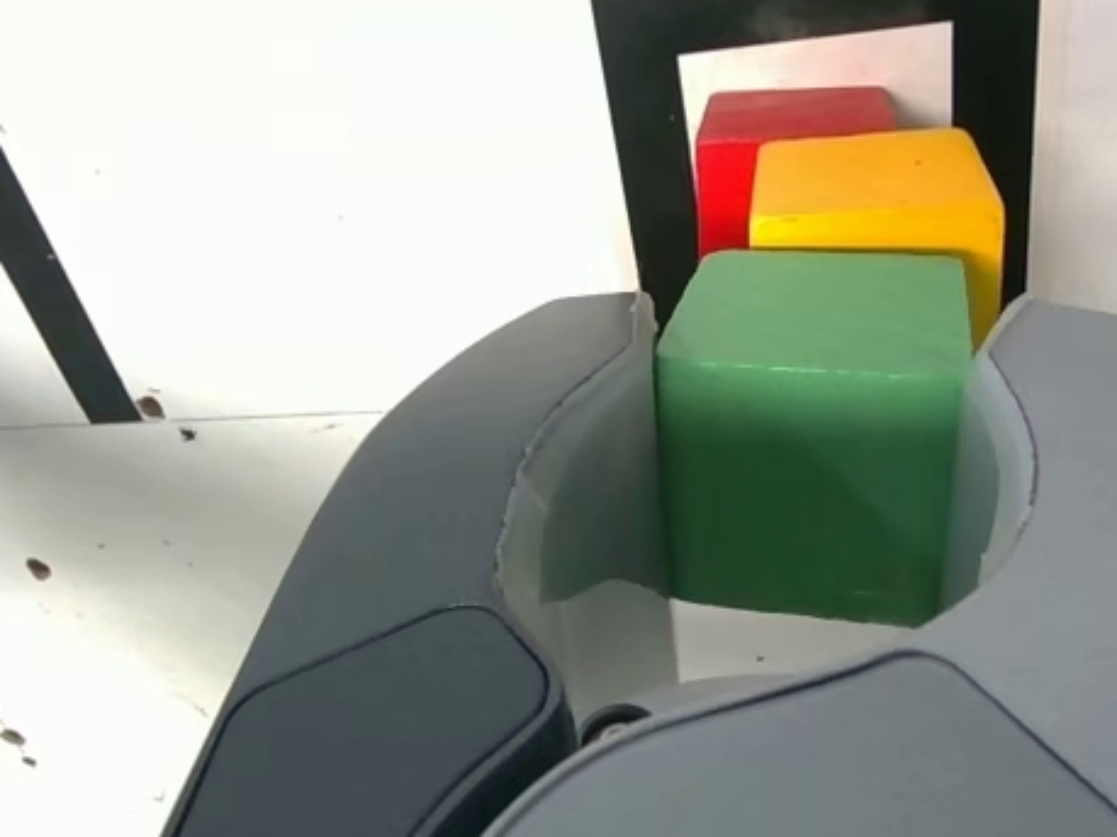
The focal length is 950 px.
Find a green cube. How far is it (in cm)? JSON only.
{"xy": [814, 366], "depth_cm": 11.2}
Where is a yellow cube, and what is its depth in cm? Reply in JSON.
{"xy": [911, 188], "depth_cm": 15.1}
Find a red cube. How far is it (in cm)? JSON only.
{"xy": [748, 120], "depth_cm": 19.9}
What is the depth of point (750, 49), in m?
0.216
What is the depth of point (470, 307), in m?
0.262
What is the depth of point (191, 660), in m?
0.364
